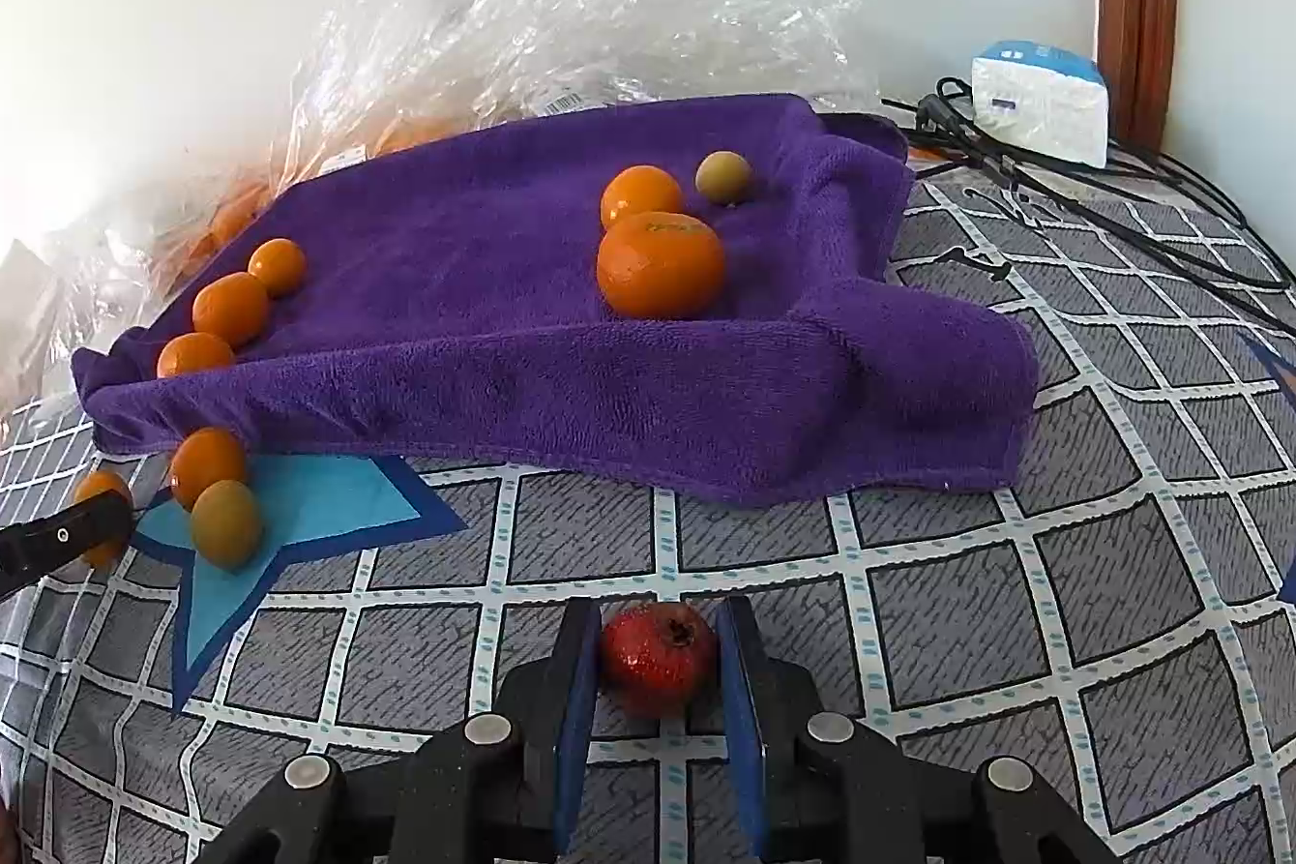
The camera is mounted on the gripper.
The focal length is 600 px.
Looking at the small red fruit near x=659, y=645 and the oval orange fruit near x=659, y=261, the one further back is the oval orange fruit.
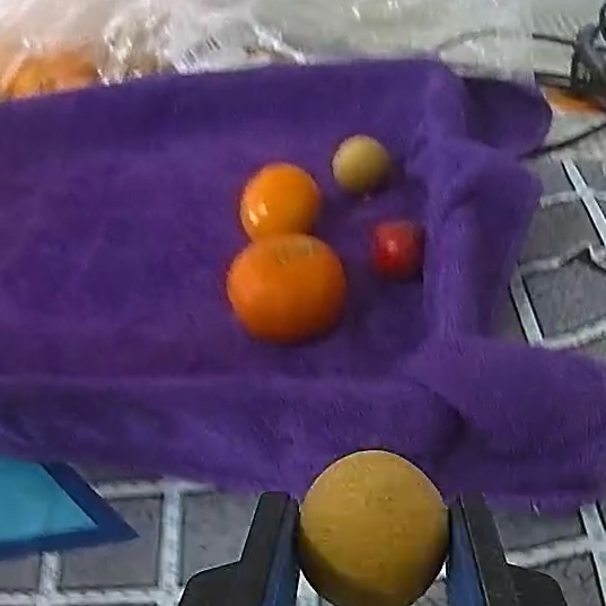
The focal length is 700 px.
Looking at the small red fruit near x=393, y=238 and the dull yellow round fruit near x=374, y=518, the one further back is the small red fruit.
